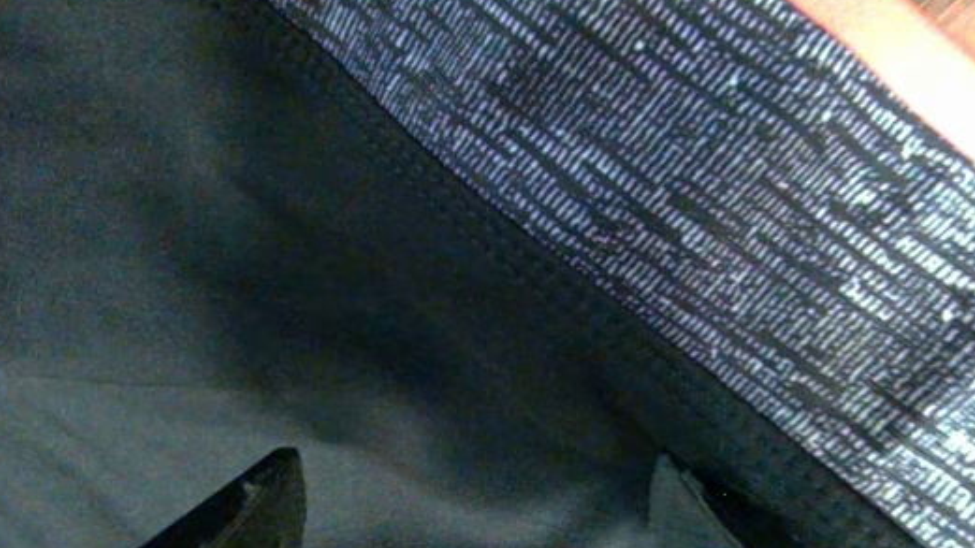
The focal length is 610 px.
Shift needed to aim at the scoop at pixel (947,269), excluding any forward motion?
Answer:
scoop not visible
